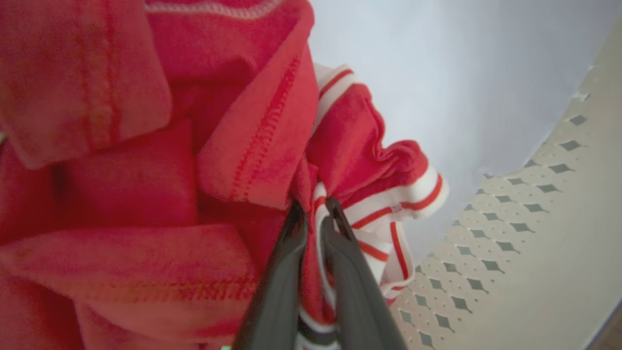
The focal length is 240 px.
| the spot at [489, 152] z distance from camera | 268 mm. |
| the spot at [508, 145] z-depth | 268 mm. |
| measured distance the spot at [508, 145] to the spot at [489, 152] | 26 mm. |
